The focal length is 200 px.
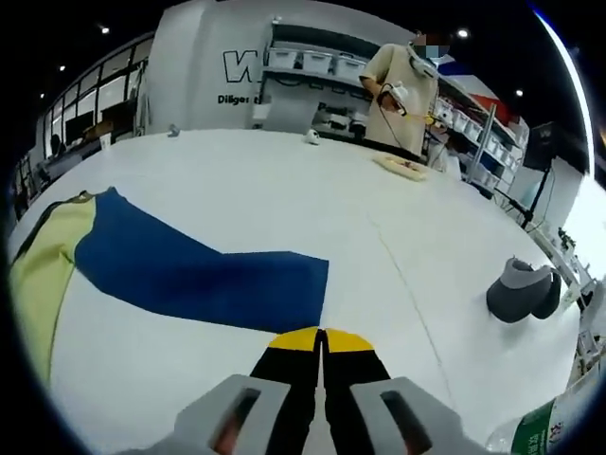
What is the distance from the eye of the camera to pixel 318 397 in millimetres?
100

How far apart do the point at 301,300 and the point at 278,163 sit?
0.371 meters

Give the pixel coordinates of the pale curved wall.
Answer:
(204, 71)

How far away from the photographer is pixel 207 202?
263mm

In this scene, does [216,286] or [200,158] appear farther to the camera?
[200,158]

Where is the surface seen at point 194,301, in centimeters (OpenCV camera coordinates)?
(-10.1, 5.4, 14.0)

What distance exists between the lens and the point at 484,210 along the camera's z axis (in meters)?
0.595

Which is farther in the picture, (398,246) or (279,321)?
(398,246)

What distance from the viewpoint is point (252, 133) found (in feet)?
2.435

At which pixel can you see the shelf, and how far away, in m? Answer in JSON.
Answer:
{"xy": [317, 85], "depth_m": 1.958}

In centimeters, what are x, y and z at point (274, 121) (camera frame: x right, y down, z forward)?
(-37.0, -106.8, 158.9)

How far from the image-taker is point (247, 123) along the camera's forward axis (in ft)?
7.064

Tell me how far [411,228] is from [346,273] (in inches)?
7.01

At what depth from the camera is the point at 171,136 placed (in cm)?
62.7

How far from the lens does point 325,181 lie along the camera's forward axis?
401 millimetres

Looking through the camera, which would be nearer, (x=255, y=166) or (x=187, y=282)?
(x=187, y=282)

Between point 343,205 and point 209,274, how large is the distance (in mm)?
235

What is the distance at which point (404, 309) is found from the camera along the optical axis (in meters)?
0.175

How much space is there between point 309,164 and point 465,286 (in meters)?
0.428
